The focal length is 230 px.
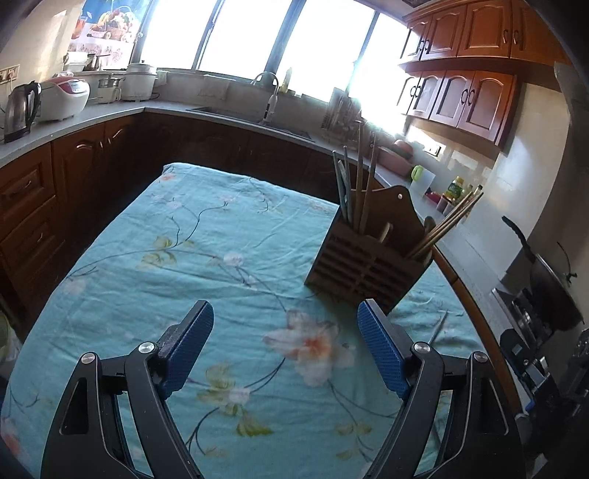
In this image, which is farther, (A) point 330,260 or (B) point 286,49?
(B) point 286,49

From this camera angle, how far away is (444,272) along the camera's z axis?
22.35 inches

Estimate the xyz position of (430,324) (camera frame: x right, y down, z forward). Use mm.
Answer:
(275, 155, 341)

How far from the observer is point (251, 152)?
1.212m

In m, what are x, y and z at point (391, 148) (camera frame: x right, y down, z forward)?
(0.851, -0.734, 1.533)

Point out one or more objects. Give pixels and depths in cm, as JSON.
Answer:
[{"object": "teal flowered tablecloth", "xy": [206, 236], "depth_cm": 35.3}, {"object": "wooden slatted utensil holder", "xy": [363, 264], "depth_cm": 29.1}]

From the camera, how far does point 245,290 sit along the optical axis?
29.3 centimetres

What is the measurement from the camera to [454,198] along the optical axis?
1045 mm

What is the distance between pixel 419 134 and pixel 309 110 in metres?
0.978

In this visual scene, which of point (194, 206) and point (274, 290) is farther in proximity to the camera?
point (194, 206)

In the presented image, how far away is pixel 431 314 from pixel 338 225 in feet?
0.961

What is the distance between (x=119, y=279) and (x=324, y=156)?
1209mm

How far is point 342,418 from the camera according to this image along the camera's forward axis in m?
0.182

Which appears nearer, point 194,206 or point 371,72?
point 194,206

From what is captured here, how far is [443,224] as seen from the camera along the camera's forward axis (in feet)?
0.865

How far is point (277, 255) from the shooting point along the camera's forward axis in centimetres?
37.4

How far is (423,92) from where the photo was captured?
110.9 cm

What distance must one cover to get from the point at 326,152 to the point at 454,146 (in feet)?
3.108
